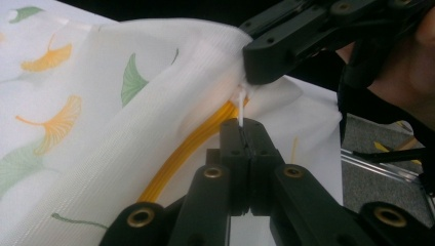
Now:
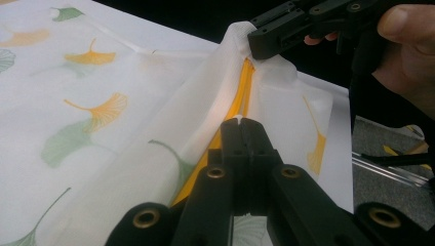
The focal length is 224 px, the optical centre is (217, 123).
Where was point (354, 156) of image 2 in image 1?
[346, 153]
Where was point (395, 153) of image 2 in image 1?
[386, 149]
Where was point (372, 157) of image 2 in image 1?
[364, 154]
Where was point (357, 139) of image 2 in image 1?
[348, 137]
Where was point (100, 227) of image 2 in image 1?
out of view
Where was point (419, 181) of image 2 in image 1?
[409, 177]
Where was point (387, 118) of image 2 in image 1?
[377, 114]
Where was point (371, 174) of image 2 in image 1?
[363, 172]
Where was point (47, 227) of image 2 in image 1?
out of view
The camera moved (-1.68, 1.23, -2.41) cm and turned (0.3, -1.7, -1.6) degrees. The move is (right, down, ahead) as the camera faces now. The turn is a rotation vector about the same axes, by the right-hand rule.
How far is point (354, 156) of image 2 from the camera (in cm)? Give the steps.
In image 1: (346, 153)
Lens distortion: small
Corrected for the turn = (346, 153) rotated by (-0.3, 1.7, 1.6) degrees = (354, 158)
Parallax in y = 158 - 156 = 2 px, too small to triangulate
Estimated depth ≈ 118.6 cm
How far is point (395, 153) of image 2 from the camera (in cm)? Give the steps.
In image 1: (386, 149)
Lens distortion: small
Corrected for the turn = (386, 149) rotated by (-0.3, 1.7, 1.6) degrees = (396, 156)
Parallax in y = 156 - 153 = 3 px, too small to triangulate
Estimated depth ≈ 127.8 cm
